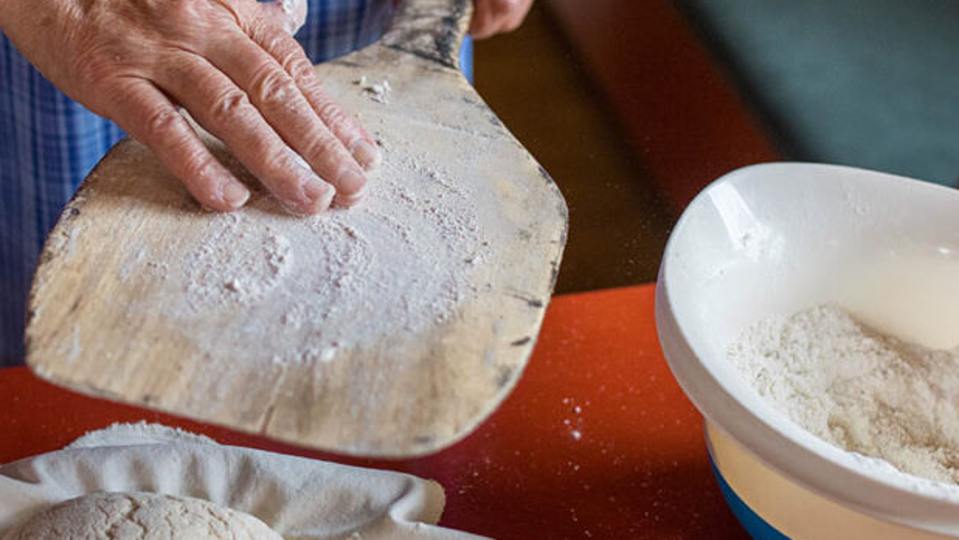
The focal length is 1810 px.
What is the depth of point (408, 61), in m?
1.122
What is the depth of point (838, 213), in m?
1.066
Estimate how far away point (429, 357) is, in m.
0.885
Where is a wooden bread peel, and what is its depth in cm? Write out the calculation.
Pixel: (323, 281)
Endpoints: (36, 371), (551, 180)
Size in the image = √((551 - 36)² + (371 - 180)²) = 549 px
Physical size ≈ 28.2 cm
Distance from the camera = focal length × physical size / size in the image = 1810 × 28.2 / 549 = 93.0 cm
